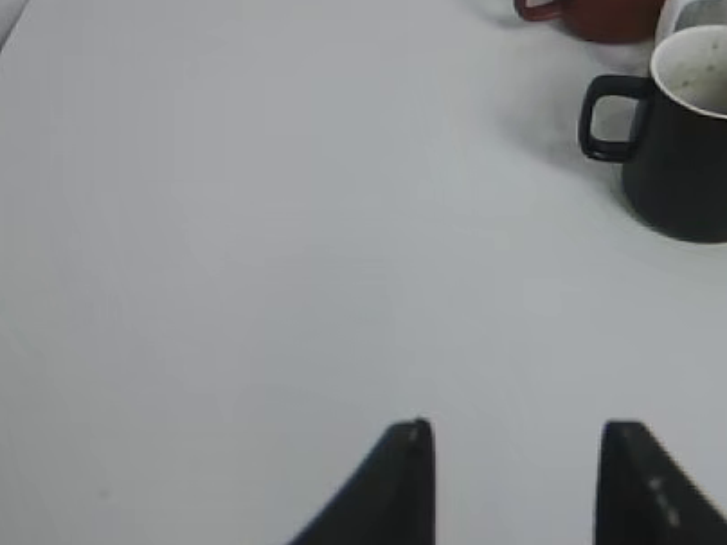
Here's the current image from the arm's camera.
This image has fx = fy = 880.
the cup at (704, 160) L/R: right
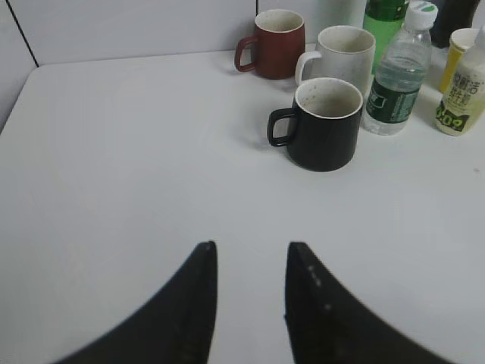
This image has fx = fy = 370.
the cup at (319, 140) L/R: right
